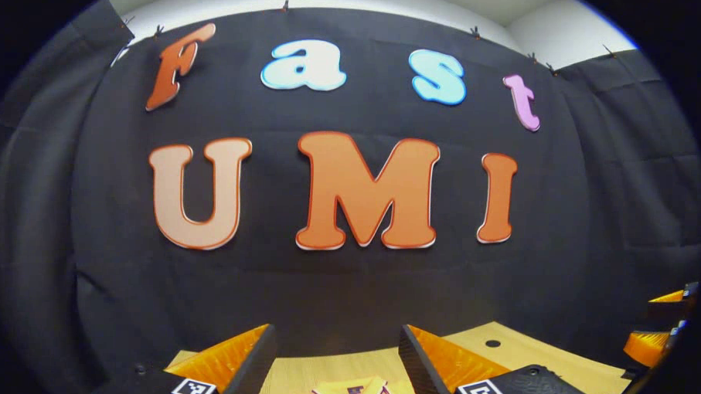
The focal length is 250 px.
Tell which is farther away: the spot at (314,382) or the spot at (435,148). Looking at the spot at (314,382) and the spot at (435,148), the one further back is the spot at (435,148).
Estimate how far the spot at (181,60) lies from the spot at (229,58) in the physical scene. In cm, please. The real-world distance between the spot at (229,58) and the spot at (181,60) is approximately 22.2 cm.
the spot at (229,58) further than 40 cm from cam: yes
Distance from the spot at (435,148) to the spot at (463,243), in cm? From the spot at (463,243) to the spot at (435,148) it is 34.5 cm.
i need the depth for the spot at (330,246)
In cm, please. The distance between the camera and the spot at (330,246) comes out to 63.0 cm.
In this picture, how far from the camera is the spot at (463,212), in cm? The distance between the camera and the spot at (463,212) comes out to 71.7 cm.
